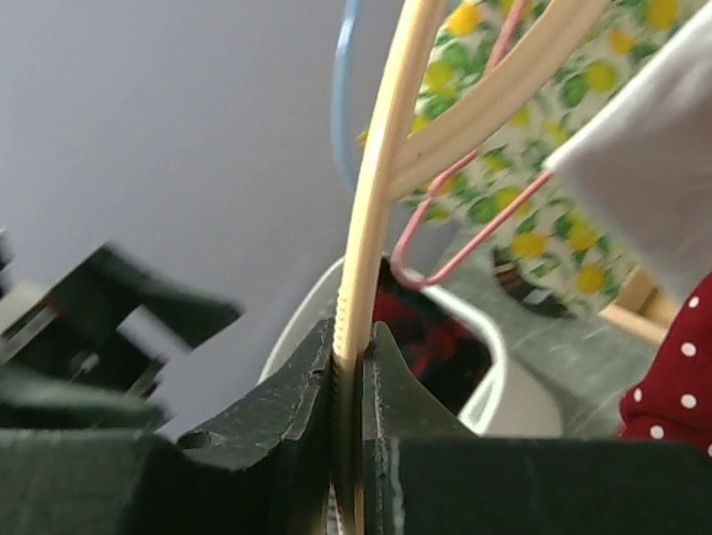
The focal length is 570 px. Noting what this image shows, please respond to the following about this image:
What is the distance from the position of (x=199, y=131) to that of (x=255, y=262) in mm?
197

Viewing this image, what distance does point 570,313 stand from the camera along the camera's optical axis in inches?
26.96

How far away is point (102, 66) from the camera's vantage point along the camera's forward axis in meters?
0.686

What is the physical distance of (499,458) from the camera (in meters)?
0.033

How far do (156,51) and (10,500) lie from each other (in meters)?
0.764

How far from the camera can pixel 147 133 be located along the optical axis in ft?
2.380

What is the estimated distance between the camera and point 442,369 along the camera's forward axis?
624 mm

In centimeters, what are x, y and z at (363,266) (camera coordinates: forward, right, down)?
(10.9, 0.2, 0.0)

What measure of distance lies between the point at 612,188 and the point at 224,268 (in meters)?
0.607

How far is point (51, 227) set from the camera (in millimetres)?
706

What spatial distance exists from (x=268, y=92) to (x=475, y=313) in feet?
1.391

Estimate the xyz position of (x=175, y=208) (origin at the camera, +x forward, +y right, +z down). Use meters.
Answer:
(0.763, -0.240, -0.078)

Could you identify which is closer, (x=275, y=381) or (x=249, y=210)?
(x=275, y=381)

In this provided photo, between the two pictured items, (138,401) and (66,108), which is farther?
(66,108)

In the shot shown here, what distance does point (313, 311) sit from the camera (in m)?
0.840

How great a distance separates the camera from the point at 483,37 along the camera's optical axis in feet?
1.149

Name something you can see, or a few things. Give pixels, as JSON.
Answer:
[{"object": "wooden hanger", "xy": [403, 105]}]

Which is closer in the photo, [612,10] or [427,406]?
[427,406]
